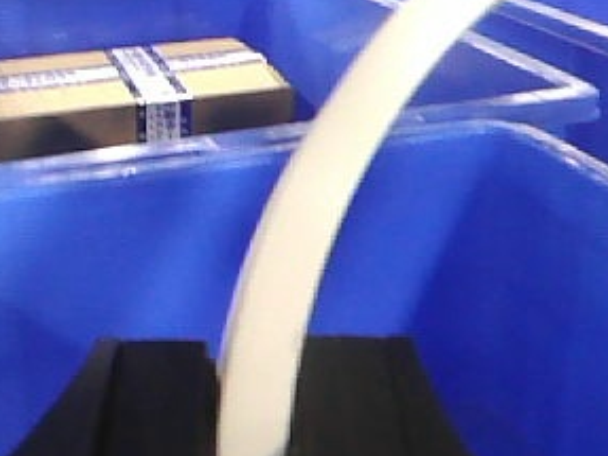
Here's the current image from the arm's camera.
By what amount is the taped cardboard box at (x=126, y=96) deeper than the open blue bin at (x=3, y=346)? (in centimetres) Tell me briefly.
The taped cardboard box at (x=126, y=96) is 33.6 cm farther back.
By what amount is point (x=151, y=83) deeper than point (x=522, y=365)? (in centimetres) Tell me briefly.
Point (x=151, y=83) is 27.7 cm farther back.
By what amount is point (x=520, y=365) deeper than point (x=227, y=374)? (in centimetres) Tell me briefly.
Point (x=520, y=365) is 42.8 cm farther back.
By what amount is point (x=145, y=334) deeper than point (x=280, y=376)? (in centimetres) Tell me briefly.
Point (x=145, y=334) is 38.9 cm farther back.
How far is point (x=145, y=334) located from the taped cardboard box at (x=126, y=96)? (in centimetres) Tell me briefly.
roughly 33.4 cm
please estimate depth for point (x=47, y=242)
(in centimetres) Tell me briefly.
Its depth is about 44.1 cm.
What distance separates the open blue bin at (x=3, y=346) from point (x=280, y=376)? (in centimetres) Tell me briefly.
36.9 cm or so.
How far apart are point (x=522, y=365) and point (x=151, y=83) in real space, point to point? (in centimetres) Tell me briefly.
Approximately 39.9 cm.
